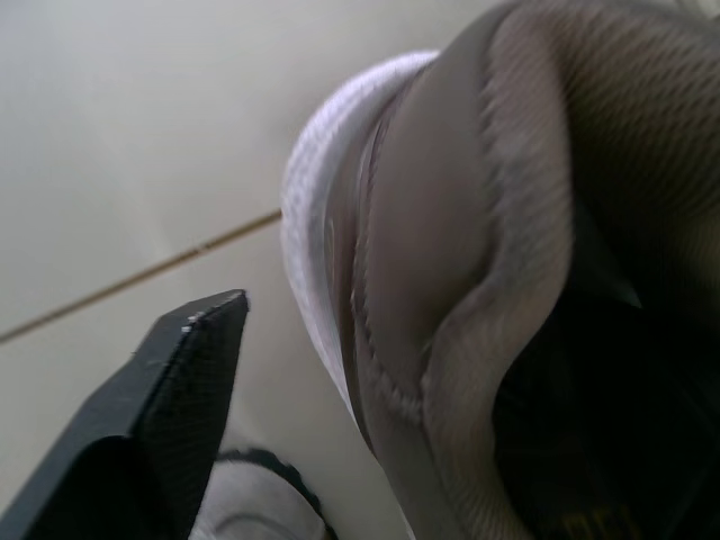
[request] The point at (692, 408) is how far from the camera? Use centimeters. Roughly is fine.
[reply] 6 cm
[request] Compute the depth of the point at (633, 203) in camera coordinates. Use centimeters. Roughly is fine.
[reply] 6 cm
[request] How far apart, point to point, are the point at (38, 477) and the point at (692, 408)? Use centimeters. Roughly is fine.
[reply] 8 cm
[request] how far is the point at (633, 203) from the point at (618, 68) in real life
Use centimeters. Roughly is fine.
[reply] 2 cm
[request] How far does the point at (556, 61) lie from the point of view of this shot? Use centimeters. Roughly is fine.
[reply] 6 cm
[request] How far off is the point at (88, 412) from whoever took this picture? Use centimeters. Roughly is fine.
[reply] 6 cm
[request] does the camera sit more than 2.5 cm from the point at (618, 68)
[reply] yes
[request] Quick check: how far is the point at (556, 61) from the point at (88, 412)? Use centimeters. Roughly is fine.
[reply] 8 cm
